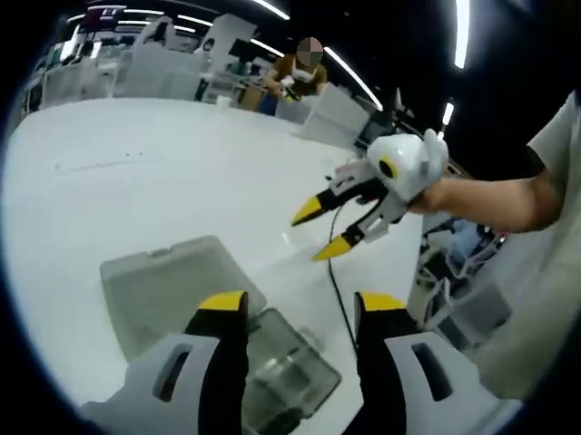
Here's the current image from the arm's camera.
Q1. Compared with the spot at pixel 270,281, is the spot at pixel 187,136 farther from the camera? Answer yes or no.
A1. Yes

Q2. What distance separates the spot at pixel 238,52 from the spot at pixel 187,136? Answer in cm. Reply in plain English.
A2. The straight-line distance between the spot at pixel 238,52 and the spot at pixel 187,136 is 375.4cm.

Q3. ok so the spot at pixel 304,285 and the spot at pixel 163,87, which one is further away from the camera in this shot
Reply in plain English.
A3. Of the two, the spot at pixel 304,285 and the spot at pixel 163,87, the farther is the spot at pixel 163,87.

Q4. What's the camera depth reading for the spot at pixel 137,193? Answer in cm. Reply in plain English.
A4. The estimated depth of the spot at pixel 137,193 from the camera is 24.3cm.

Q5. Work out how far the spot at pixel 238,52 is from the camera's viewpoint. Answer in cm. Reply in plain English.
A5. The distance between the lens and the spot at pixel 238,52 is 269.3cm.

Q6. Camera distance of the spot at pixel 448,268? Answer in cm. Reply in plain English.
A6. The camera sees the spot at pixel 448,268 at a depth of 167.1cm.

